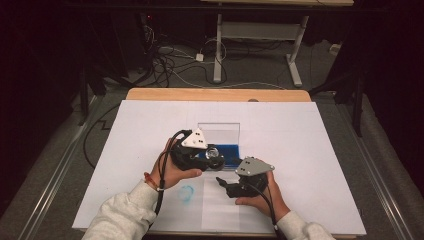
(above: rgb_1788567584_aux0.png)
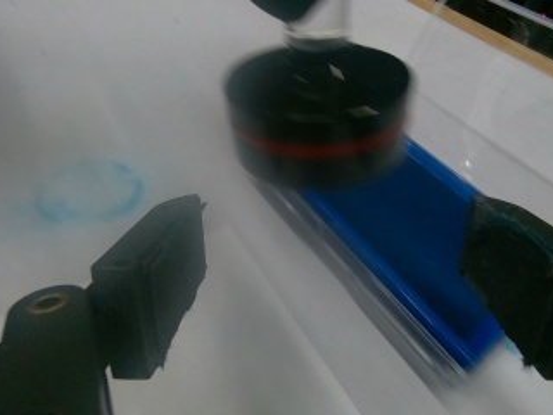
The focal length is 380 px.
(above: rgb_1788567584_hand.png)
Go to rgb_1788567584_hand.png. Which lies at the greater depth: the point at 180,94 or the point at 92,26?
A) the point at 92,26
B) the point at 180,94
A)
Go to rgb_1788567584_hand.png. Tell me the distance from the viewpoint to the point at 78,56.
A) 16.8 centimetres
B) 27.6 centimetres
B)
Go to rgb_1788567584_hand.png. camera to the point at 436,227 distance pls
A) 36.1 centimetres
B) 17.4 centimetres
B)
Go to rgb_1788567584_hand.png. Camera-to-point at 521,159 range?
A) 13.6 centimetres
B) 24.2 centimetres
B)
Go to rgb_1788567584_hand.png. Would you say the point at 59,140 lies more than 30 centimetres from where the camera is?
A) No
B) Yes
A)
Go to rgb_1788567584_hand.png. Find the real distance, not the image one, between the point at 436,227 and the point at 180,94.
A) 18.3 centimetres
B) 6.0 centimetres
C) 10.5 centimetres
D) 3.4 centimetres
A)
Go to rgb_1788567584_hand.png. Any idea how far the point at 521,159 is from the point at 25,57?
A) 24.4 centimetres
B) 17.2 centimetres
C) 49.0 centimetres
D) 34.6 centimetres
D)
